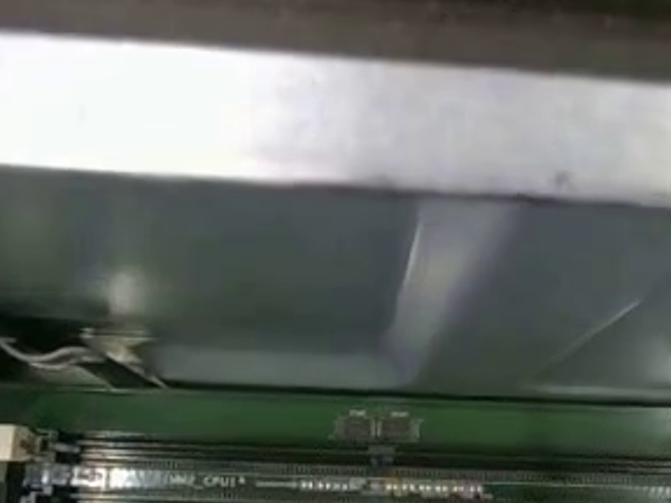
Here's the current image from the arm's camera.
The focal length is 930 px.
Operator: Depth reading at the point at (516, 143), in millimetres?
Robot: About 45 mm.
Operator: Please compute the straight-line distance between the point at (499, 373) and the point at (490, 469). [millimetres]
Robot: About 30 mm.
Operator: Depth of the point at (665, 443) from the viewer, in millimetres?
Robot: About 186 mm.
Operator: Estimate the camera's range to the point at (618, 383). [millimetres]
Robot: About 172 mm.
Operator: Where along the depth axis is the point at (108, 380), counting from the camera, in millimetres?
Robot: About 183 mm.
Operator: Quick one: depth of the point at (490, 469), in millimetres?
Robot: About 186 mm.
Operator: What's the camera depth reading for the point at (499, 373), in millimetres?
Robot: About 167 mm.
